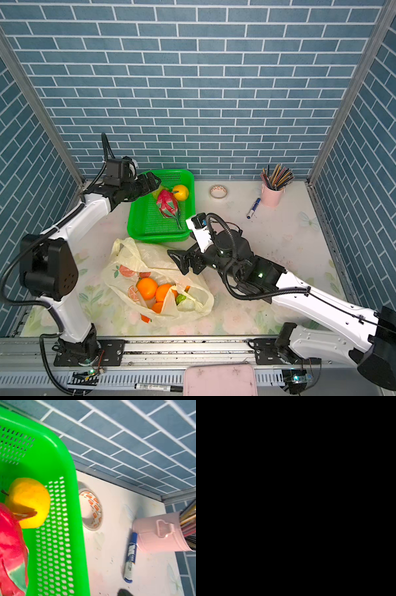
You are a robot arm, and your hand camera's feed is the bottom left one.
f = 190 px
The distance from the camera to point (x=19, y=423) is 24.4 cm.
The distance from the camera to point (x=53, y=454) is 29.9 cm.
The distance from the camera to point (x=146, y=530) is 57.2 cm.
